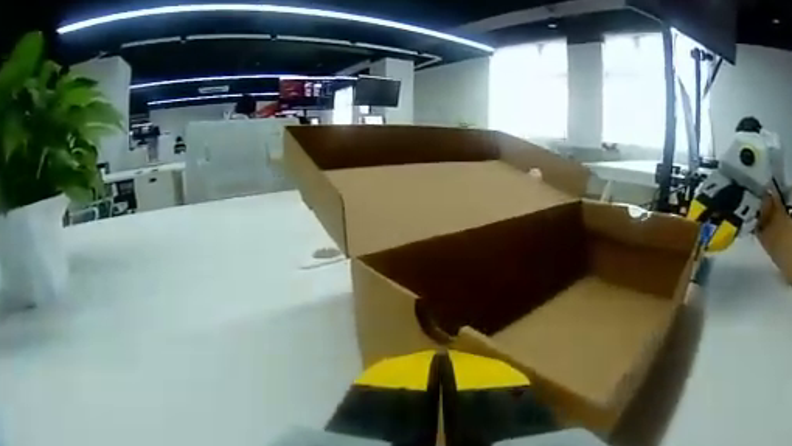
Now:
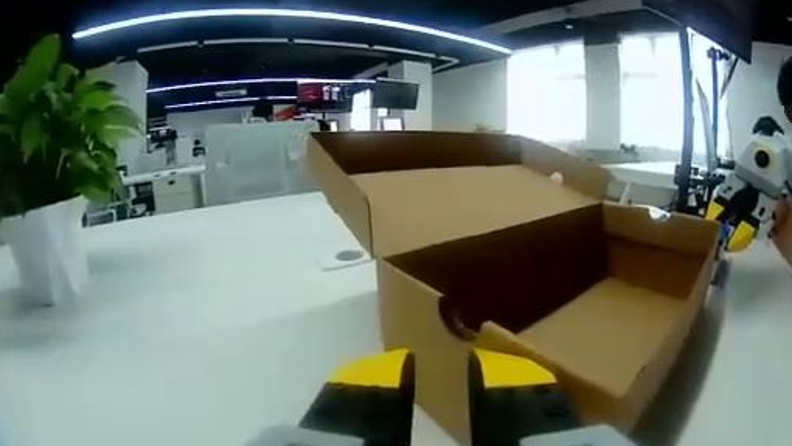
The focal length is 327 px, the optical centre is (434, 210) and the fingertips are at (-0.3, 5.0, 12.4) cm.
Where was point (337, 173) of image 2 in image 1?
[312, 169]
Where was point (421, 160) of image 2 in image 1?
[399, 156]
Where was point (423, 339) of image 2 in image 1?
[397, 341]
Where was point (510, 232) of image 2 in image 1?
[487, 230]
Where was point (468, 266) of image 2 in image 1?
[444, 264]
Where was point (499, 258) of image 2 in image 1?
[475, 257]
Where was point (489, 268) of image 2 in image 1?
[465, 267]
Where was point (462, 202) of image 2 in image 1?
[438, 199]
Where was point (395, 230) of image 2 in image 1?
[370, 229]
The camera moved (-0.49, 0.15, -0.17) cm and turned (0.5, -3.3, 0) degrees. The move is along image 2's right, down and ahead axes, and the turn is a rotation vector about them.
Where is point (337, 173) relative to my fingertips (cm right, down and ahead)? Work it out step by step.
In image 1: (312, 169)
Lens distortion: small
Without the rotation = (312, 169) rotated by (-0.5, 3.3, 0) degrees = (333, 173)
Disparity in x = 333 − 337 = -4 px, too small to triangulate
Depth by eye ≈ 22.7 cm
Right of the camera ≈ -6.9 cm
Down from the camera ≈ -2.7 cm
From the fingertips = (right, down, depth) − fingertips = (-6.9, -2.7, 22.7) − (-0.3, 5.0, 12.4) = (-6.6, -7.7, 10.3) cm
Between the fingers? no
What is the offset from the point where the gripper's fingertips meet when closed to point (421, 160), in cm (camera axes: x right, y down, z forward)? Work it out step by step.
In image 1: (399, 156)
Lens distortion: small
Without the rotation = (399, 156) rotated by (-0.5, 3.3, 0) degrees = (418, 159)
Disparity in x = 418 − 421 = -3 px, too small to triangulate
Depth by eye ≈ 34.8 cm
Right of the camera = (x − centre x) × depth / focal length = (421 − 434) × 34.8 / 327 = -1.4 cm
Down from the camera = (y − centre y) × depth / focal length = (160 − 210) × 34.8 / 327 = -5.3 cm
From the fingertips = (right, down, depth) − fingertips = (-1.4, -5.3, 34.8) − (-0.3, 5.0, 12.4) = (-1.1, -10.3, 22.4) cm
Between the fingers? no
